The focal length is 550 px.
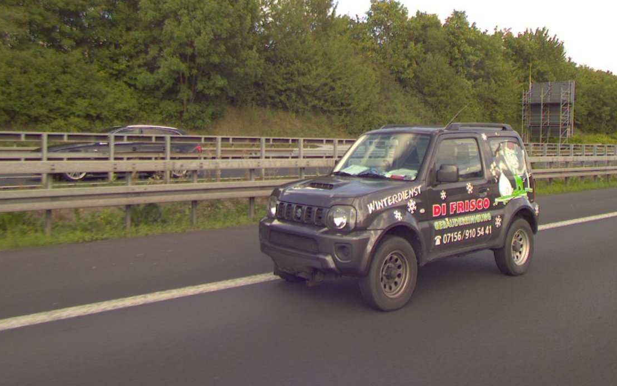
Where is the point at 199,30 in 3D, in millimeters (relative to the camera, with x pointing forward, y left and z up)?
(32138, 6497, 9261)

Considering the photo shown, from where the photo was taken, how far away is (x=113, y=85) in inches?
1220

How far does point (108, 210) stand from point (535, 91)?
58.0 meters

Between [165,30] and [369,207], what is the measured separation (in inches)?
1099

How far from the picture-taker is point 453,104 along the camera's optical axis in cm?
4969

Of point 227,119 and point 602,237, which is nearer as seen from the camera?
point 602,237

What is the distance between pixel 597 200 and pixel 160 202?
11938 mm

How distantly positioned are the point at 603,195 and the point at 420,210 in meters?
13.9

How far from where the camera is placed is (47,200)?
8.45m

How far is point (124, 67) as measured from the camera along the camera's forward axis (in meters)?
31.2

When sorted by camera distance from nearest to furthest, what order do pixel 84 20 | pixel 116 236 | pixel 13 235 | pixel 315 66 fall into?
pixel 13 235 < pixel 116 236 < pixel 84 20 < pixel 315 66

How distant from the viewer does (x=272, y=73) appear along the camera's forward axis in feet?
129

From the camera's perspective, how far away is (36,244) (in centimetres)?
803

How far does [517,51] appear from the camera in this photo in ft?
219

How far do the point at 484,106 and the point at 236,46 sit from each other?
34109mm

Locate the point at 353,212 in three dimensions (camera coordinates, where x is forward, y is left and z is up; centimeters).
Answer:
(536, -43, -18)

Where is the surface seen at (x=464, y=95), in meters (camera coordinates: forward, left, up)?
(53.43, -15.28, 9.20)

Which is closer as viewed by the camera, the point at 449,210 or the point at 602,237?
the point at 449,210

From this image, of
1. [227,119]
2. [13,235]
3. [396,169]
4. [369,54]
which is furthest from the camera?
[369,54]

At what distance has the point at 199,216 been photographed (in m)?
11.2

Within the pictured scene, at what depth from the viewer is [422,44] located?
52.8 metres

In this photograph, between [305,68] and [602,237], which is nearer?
[602,237]

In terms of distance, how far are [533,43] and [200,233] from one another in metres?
64.6
